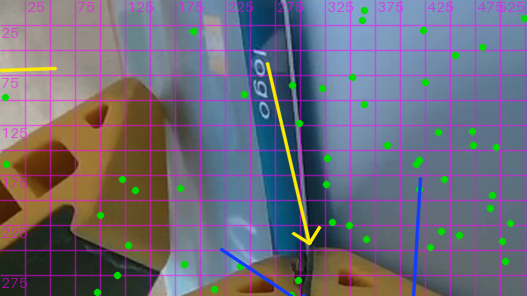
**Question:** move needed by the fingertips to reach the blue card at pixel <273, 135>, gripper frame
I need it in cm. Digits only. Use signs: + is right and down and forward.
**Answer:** [-0.6, -1.9, +1.3]

